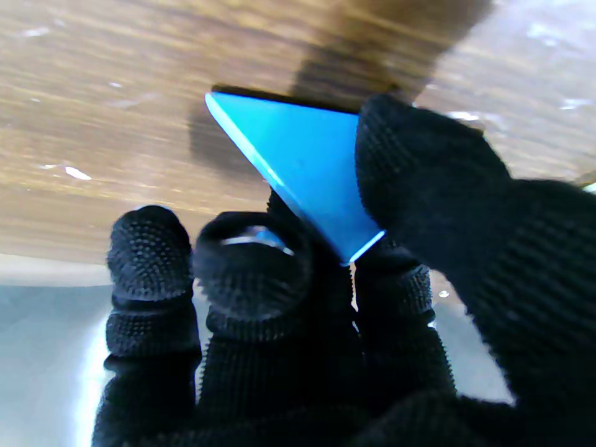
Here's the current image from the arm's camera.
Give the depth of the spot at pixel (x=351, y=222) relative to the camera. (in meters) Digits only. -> 0.096
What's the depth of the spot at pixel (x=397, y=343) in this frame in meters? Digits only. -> 0.122
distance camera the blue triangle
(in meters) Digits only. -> 0.093
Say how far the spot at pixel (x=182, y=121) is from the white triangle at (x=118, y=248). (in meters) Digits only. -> Not in view.
